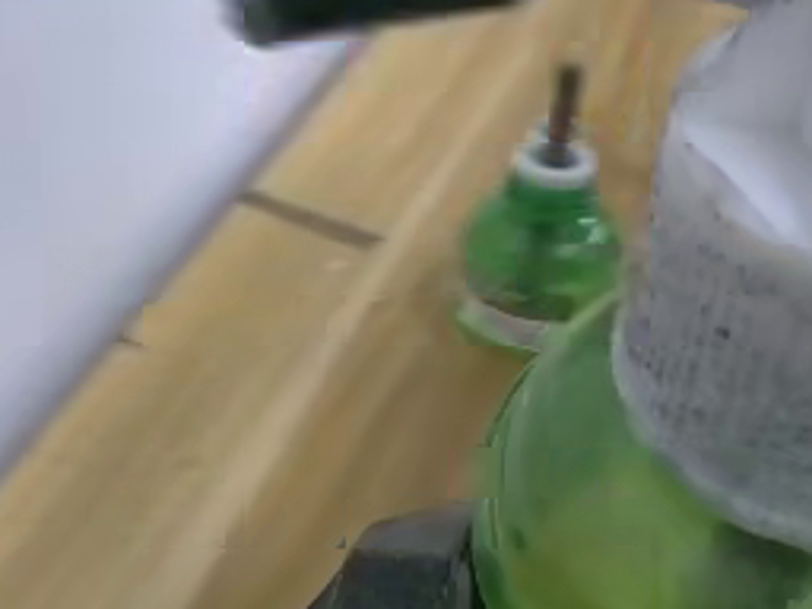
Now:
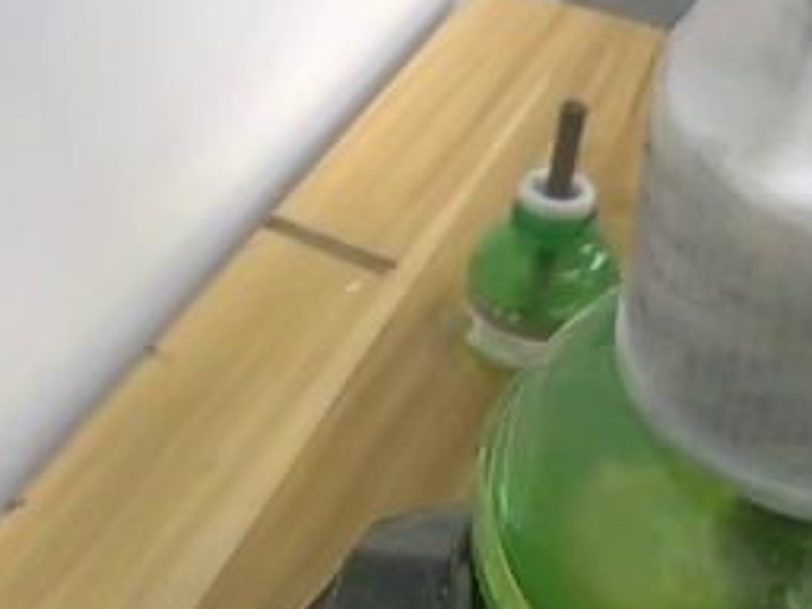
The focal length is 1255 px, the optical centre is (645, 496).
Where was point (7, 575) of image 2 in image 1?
out of view
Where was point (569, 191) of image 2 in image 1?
[566, 160]
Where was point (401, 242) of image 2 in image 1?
[387, 214]
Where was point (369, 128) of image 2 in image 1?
[348, 95]
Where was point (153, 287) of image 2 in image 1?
[125, 269]
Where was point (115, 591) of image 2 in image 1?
[94, 599]
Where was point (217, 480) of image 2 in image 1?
[199, 476]
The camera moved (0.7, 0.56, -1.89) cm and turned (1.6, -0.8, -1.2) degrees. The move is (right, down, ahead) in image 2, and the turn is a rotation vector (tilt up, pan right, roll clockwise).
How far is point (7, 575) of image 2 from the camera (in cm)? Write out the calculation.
Same point in image 1: out of view, so can't triangulate
Depth by eye ≈ 30.1 cm
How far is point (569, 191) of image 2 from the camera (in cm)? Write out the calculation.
Same point in image 1: (566, 160)
Lens distortion: small
Without the rotation = (566, 160) rotated by (-1.6, 0.8, 1.2) degrees = (591, 196)
Parallax in x = 591 - 569 = 22 px
Pixels from centre = 591 - 645 = -54 px
Depth = (focal length · move right - pixels from centre · move ahead) / parallax = (1255 · 0.7 - (-54) · (-1.89)) / 22 = (878.5 - 102.06) / 22 = 776.44 / 22 = 35.3 cm
